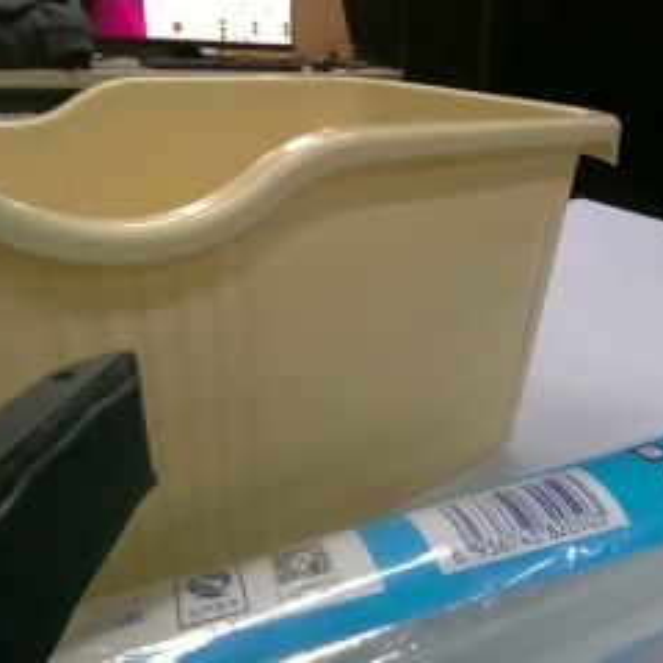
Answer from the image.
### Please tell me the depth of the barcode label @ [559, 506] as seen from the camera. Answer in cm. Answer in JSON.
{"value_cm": 17.2}

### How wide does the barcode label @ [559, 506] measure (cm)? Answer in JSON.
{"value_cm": 1.9}

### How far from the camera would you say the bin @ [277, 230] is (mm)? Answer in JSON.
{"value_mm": 155}

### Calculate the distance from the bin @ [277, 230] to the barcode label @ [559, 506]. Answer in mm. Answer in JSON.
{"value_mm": 111}

